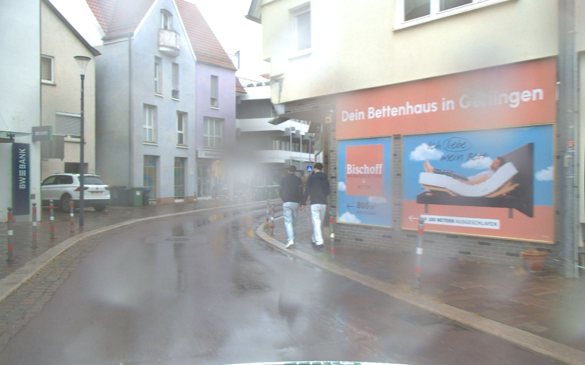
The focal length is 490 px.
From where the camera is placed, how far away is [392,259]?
10152 mm

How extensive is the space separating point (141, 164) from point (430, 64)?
22113 mm

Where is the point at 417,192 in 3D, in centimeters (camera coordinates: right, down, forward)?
(238, 24, 977)

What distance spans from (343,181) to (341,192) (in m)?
0.26

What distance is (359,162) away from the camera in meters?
10.9

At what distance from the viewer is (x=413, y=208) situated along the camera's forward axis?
9.83 m

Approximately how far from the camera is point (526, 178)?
8.21 metres

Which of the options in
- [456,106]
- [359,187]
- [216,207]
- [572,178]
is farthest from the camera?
[216,207]

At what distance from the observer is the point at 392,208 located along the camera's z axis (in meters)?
10.2

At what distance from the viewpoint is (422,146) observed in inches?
382

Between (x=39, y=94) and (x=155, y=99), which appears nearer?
(x=39, y=94)

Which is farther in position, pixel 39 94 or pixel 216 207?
pixel 216 207

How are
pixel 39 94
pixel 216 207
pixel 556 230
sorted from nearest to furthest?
pixel 556 230 → pixel 39 94 → pixel 216 207

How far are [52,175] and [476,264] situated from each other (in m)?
19.6

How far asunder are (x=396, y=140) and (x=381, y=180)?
2.90 ft

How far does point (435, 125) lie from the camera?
9.38 metres

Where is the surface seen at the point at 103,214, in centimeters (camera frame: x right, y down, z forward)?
(-781, 137, 1986)

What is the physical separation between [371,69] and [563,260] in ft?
16.7

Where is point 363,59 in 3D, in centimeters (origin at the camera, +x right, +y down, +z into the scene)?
(142, -246, 1058)

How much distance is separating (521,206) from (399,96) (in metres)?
3.18

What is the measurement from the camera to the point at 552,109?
7848 mm

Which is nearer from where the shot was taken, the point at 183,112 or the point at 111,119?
the point at 111,119

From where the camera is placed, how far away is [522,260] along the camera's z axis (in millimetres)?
8214
